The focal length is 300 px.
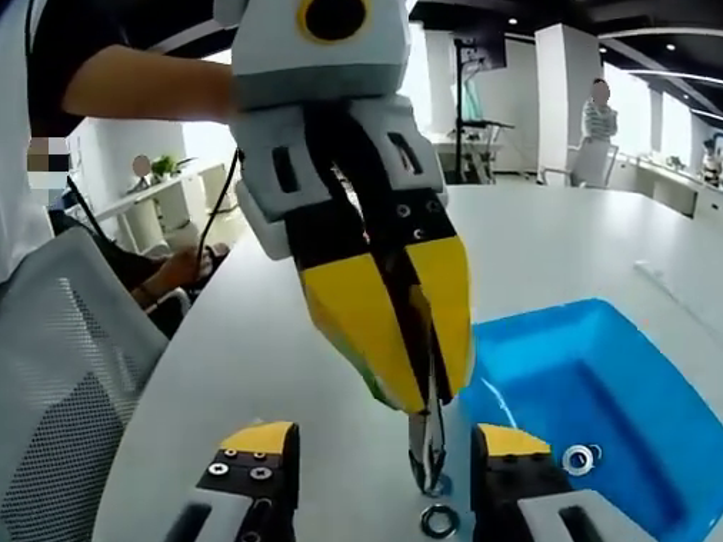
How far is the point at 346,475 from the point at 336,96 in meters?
0.19

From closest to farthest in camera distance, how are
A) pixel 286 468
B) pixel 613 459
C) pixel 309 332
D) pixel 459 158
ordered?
pixel 286 468 → pixel 613 459 → pixel 309 332 → pixel 459 158

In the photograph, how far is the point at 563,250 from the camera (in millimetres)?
339

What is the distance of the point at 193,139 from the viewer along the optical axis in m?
3.81

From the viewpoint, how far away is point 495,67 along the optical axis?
134.3cm

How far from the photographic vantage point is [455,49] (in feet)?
4.85

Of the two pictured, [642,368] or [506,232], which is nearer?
[642,368]

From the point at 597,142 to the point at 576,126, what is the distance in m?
1.77

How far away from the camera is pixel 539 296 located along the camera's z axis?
25.9 cm

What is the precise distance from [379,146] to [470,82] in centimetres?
190.1

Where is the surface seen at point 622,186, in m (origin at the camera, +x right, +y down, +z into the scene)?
(2.424, -0.864, 1.981)

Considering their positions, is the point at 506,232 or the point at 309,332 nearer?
the point at 309,332

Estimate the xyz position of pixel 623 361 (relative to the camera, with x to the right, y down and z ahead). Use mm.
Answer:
(168, 56, 134)

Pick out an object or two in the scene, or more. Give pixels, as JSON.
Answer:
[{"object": "tweezers", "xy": [425, 442]}]

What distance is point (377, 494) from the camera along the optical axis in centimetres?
12.3

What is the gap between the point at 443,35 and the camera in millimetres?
3245

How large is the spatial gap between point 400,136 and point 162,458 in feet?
0.77

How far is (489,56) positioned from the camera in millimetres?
1336
